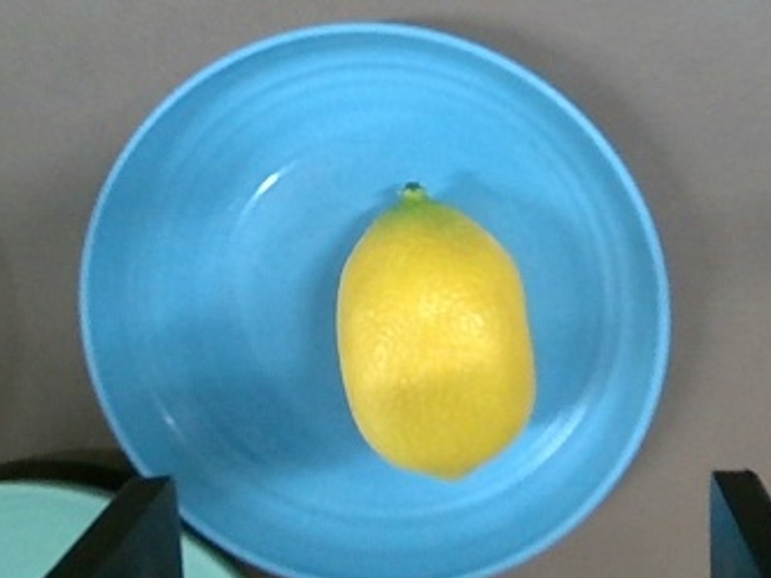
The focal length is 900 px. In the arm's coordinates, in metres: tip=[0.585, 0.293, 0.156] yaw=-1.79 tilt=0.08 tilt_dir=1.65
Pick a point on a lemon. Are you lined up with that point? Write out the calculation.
Lemon: at (436, 336)
Where the gripper would land: (490, 319)
Error right in the image ≈ -0.015 m
Error up in the image ≈ -0.003 m
Image right, in the arm's axes = (cos(yaw), sin(yaw)) = (cos(-1.79), sin(-1.79)) = (-0.217, -0.976)
Image up, in the arm's axes = (-sin(yaw), cos(yaw)) = (0.976, -0.217)
Move = error right · image right + error up · image up = -0.015 · (-0.217, -0.976) + (-0.003) · (0.976, -0.217) = (0.000, 0.015) m
Goal = tip + move = (0.585, 0.293) + (0.000, 0.015) = (0.585, 0.308) m
Length of the move = √(0.000² + 0.015²) = 0.015 m
Lined up (within 0.02 m)? 0.015 < 0.02, so yes
